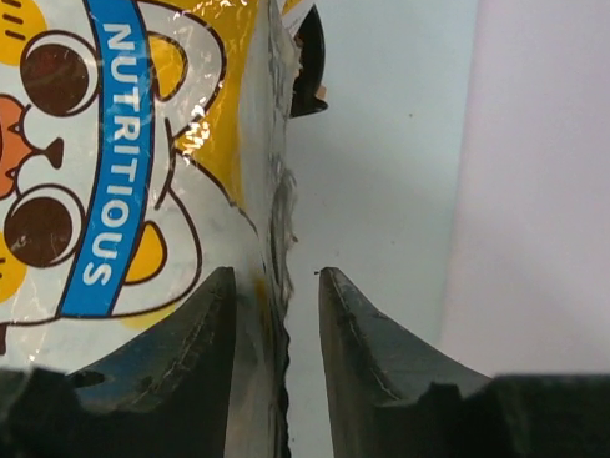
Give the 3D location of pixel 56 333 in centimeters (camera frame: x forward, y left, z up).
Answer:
(16.3, 7.7, -3.2)

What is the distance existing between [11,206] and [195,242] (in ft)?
0.20

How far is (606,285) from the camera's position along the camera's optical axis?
0.64 m

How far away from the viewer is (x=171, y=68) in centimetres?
16.2

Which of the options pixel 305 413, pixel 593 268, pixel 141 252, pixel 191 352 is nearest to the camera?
pixel 191 352

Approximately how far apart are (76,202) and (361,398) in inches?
4.92

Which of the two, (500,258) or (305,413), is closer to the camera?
(305,413)

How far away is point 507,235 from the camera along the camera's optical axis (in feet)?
2.37

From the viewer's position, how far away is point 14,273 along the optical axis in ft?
0.54

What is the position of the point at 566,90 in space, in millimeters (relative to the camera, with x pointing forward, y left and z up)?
(709, -340, 181)

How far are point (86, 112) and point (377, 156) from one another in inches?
19.11

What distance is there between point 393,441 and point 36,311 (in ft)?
0.47

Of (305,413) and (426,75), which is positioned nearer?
(305,413)

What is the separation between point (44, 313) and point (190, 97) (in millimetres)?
81

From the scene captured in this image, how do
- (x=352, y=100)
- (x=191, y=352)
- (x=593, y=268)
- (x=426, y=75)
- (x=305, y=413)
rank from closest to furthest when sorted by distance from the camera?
(x=191, y=352) < (x=305, y=413) < (x=352, y=100) < (x=593, y=268) < (x=426, y=75)

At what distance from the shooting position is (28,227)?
165 millimetres

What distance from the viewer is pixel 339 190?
1.873ft

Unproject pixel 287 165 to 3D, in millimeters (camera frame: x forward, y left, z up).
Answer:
(509, 18, 61)

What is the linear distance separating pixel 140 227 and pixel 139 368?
0.09 metres

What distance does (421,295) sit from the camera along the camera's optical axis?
704mm

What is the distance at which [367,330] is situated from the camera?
0.323ft

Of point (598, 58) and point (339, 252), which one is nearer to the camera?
point (339, 252)

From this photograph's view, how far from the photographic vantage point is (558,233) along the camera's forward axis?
2.234 ft
